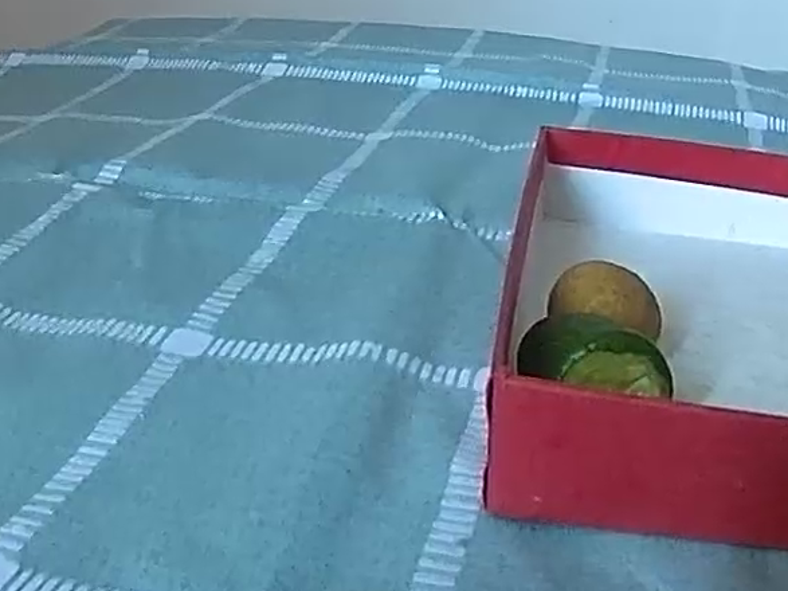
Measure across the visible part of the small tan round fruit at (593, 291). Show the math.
Physical size: about 2.7 cm
Edge pixels: (555, 282), (659, 308)
Size in the image = sqrt((659 - 555)^2 + (308 - 282)^2) = 107 px
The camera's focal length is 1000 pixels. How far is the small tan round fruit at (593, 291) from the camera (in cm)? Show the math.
Distance from the camera = focal length * physical size / size in the image = 1000 * 2.7 / 107 = 25.2 cm
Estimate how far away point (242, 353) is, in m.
0.261
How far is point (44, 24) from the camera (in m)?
0.793
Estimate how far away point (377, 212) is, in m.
0.352
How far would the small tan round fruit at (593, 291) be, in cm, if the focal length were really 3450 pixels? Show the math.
Distance from the camera = focal length * physical size / size in the image = 3450 * 2.7 / 107 = 87.1 cm
